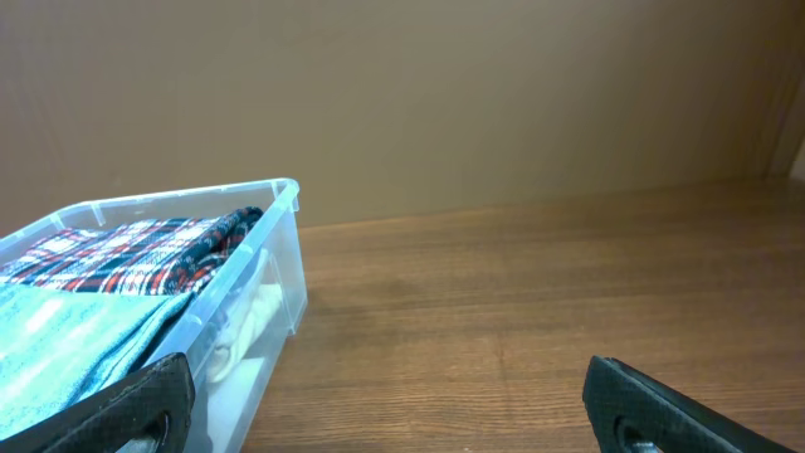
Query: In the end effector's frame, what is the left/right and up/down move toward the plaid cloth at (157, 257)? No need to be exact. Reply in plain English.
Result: It's 8 in to the left and 3 in down in the gripper's frame.
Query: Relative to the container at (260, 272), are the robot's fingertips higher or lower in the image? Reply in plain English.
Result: In the image, the robot's fingertips appear lower than the container at (260, 272).
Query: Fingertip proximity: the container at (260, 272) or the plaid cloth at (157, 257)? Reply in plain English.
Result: The container is the nearer one.
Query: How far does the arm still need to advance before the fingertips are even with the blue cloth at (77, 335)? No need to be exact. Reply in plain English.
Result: Approximately 4 in.
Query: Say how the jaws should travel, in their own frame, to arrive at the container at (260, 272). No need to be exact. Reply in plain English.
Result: The hand-frame displacement from the fingertips to the container at (260, 272) is 4 in to the left, 4 in down and 8 in forward.
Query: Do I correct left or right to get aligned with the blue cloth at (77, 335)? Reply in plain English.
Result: Should be left.
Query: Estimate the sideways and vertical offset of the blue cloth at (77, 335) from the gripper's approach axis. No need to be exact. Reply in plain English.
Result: To center the blue cloth at (77, 335) on the tool axis, the gripper moves 7 in to the left and 3 in down.
